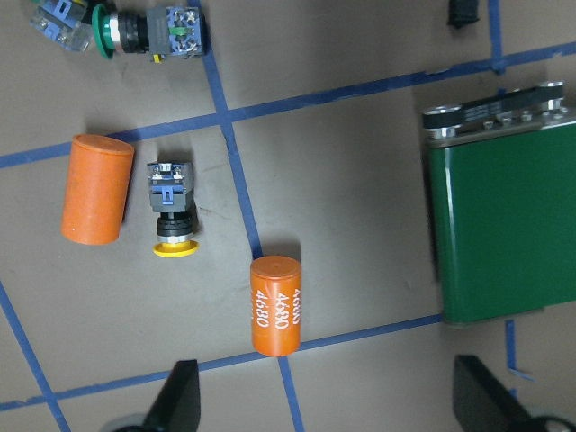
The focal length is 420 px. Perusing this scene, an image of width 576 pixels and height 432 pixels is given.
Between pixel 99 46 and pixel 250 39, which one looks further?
pixel 250 39

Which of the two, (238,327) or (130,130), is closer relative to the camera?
(130,130)

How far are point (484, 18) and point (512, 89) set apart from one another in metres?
0.07

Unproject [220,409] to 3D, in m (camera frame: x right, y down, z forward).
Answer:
(-0.075, 0.206, 0.448)

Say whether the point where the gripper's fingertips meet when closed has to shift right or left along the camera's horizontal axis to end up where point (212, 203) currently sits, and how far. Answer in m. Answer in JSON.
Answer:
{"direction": "left", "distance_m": 0.083}

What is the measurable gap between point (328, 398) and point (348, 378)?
32mm

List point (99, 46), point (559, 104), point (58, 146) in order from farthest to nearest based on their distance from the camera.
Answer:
point (58, 146), point (559, 104), point (99, 46)

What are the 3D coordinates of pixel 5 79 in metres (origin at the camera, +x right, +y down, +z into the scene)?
(-0.230, -0.112, 0.336)

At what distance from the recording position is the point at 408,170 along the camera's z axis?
379 mm

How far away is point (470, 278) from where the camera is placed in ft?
1.09

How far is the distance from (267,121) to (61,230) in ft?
0.63

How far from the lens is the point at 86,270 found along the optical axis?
0.39 meters

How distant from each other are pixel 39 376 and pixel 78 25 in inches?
13.31

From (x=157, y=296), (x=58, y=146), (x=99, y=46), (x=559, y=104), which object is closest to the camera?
(x=99, y=46)

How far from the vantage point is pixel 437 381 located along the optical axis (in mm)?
455

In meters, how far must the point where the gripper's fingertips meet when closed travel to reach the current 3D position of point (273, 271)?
0.21

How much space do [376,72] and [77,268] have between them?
321 millimetres

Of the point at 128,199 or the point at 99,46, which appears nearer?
the point at 99,46

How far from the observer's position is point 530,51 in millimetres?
355

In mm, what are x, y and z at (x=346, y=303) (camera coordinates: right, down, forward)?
(56, 86, 418)

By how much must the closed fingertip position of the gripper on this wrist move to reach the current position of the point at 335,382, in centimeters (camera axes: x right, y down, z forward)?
(3.5, 12.0, 28.7)

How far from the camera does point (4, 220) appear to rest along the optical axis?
1.212 ft

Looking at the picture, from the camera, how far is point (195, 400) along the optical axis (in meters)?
0.14

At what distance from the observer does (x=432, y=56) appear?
1.151ft

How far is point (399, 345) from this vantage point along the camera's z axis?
1.435ft

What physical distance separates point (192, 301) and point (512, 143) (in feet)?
1.01

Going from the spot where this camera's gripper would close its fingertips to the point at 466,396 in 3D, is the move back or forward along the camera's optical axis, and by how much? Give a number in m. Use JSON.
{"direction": "back", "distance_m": 0.027}
